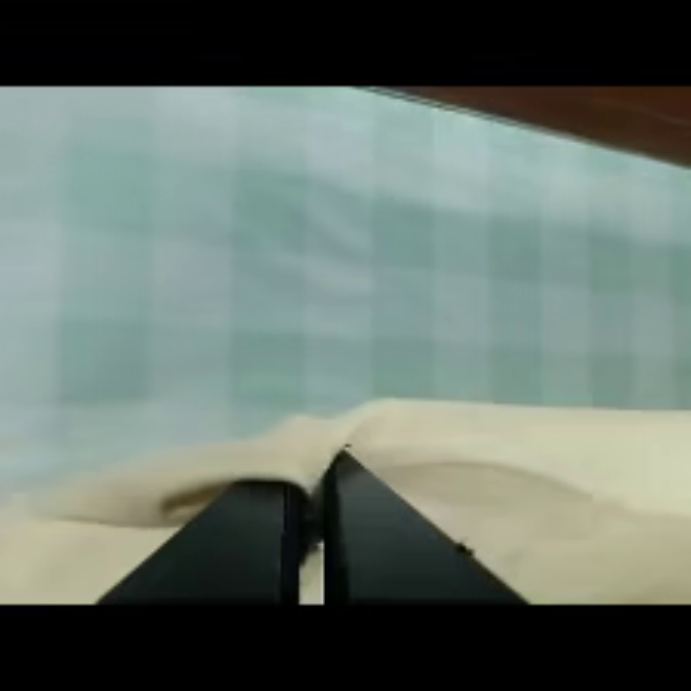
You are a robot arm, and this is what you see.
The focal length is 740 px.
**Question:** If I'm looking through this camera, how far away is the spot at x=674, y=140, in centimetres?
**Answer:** 49.6

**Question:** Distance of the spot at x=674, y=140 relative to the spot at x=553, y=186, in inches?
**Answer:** 4.7

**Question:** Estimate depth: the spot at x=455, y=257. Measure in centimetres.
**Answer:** 40.9

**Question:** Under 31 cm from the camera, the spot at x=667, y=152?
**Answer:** No.

